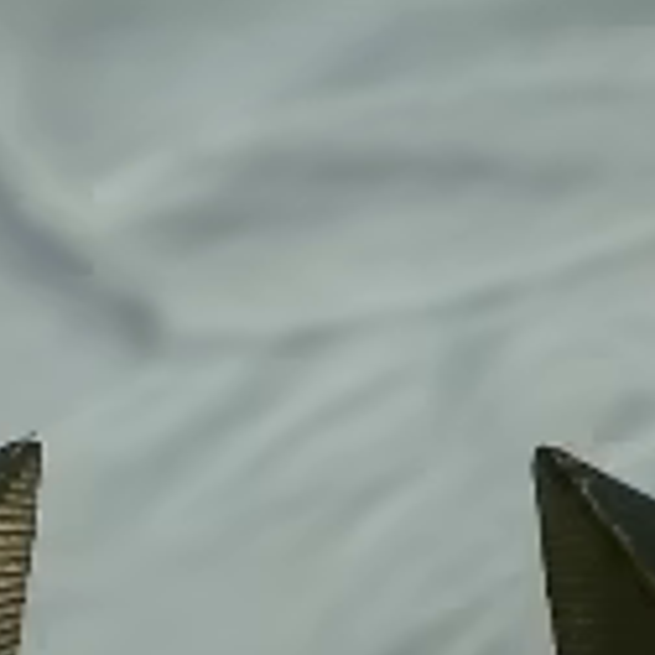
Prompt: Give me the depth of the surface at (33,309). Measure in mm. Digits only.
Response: 230

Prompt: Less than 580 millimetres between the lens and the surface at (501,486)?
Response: Yes.

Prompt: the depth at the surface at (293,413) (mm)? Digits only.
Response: 261

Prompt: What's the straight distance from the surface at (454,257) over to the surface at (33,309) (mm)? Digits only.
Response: 84

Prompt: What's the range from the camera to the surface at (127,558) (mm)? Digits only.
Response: 268

